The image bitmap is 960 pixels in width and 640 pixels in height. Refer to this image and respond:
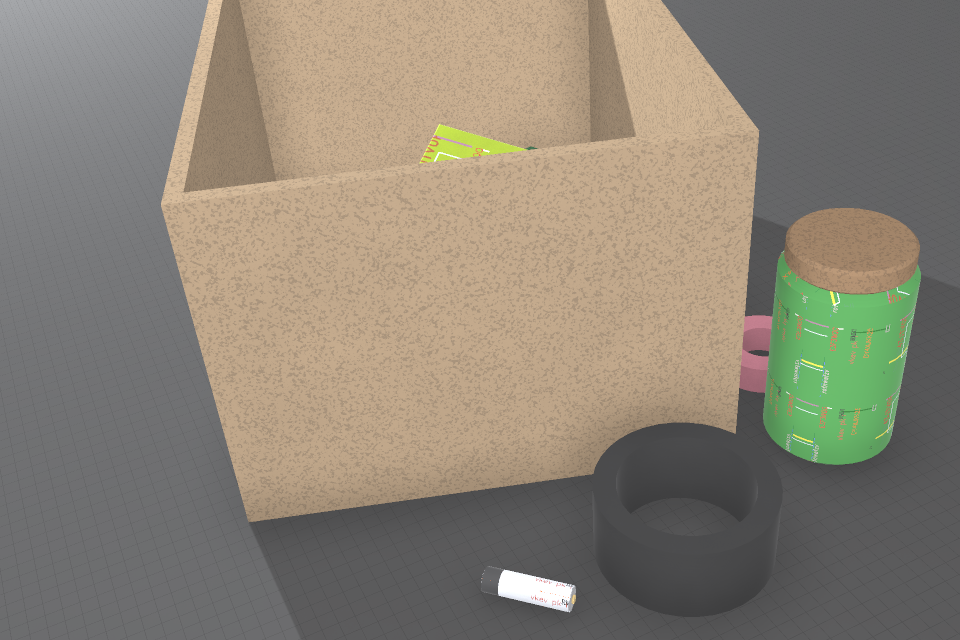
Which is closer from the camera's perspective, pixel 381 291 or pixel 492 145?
pixel 381 291

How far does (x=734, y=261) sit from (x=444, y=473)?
0.695ft

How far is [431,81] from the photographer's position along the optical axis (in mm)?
939

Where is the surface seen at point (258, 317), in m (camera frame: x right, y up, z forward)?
(-0.117, 0.001, 0.588)

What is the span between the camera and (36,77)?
50.48 inches

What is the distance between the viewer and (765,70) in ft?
3.763

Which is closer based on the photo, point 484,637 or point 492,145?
point 484,637

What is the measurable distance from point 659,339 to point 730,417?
8.0 centimetres

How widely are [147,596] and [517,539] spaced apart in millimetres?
213

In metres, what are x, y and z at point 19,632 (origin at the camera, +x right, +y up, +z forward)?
(-0.255, -0.173, 0.615)

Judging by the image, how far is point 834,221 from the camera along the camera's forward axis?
2.081 feet

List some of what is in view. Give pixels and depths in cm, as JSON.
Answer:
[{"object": "battery", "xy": [528, 588], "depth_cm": 59.7}]

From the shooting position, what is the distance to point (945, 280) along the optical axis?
82.1 cm

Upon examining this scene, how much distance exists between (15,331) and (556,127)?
47.7cm

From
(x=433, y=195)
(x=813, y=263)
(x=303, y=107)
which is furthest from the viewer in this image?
(x=303, y=107)

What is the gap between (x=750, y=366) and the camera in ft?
2.383

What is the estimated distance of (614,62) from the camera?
0.842 metres

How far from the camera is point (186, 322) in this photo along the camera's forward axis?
2.791ft
